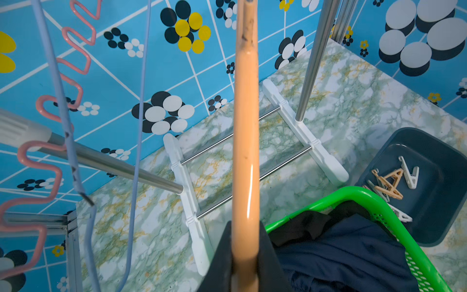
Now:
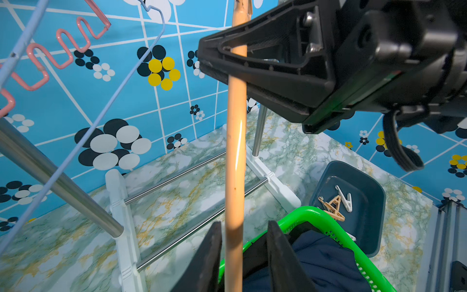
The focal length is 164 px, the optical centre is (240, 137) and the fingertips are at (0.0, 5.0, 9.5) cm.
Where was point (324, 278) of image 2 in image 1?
[363, 268]
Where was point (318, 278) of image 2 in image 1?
[355, 266]
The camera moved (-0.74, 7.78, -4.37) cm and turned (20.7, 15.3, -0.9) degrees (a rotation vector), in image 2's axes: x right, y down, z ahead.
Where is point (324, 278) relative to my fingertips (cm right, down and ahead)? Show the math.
In image 1: (363, 268)
Lens distortion: small
Without the rotation = (363, 268) rotated by (-20.7, -15.3, 0.9) degrees = (339, 368)
Shift in y = 368 - 278 = 90 px
Pixels from centre = 368 - 137 = 231 px
Depth = (focal length × move down - pixels from centre × move ahead) / shift = (164 × 7.78 - 231 × (-4.37)) / 90 = (1275.92 - (-1009.47)) / 90 = 2285.39 / 90 = 25.4 cm
Right of the camera ≈ 12.9 cm
Down from the camera ≈ 20.5 cm
Offset = (right, down, depth) - fingertips = (12.9, 20.5, 25.4) - (0.0, 5.0, 9.5) = (12.9, 15.5, 15.9) cm
Between the fingers? no
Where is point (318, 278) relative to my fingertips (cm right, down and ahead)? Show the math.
In image 1: (355, 266)
Lens distortion: small
Without the rotation = (355, 266) rotated by (-20.7, -15.3, 0.9) degrees = (330, 367)
Shift in y = 367 - 278 = 89 px
Pixels from centre = 367 - 137 = 230 px
Depth = (focal length × move down - pixels from centre × move ahead) / shift = (164 × 7.78 - 230 × (-4.37)) / 89 = (1275.92 - (-1005.1)) / 89 = 2281.02 / 89 = 25.6 cm
Right of the camera ≈ 12.1 cm
Down from the camera ≈ 20.6 cm
Offset = (right, down, depth) - fingertips = (12.1, 20.6, 25.6) - (0.0, 5.0, 9.5) = (12.1, 15.6, 16.1) cm
Between the fingers? no
